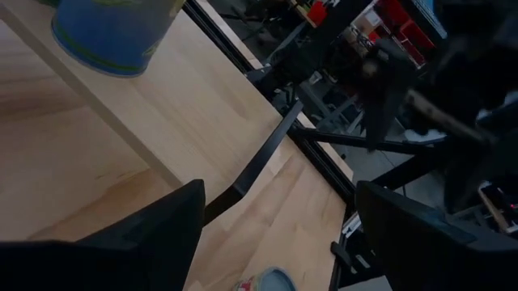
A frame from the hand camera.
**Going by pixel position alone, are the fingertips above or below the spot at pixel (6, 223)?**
above

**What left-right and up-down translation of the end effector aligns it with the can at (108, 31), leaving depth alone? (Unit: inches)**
4.2 to the left, 2.7 up

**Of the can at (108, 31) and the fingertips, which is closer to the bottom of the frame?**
the fingertips

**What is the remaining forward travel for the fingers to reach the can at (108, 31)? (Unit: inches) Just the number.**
3.3

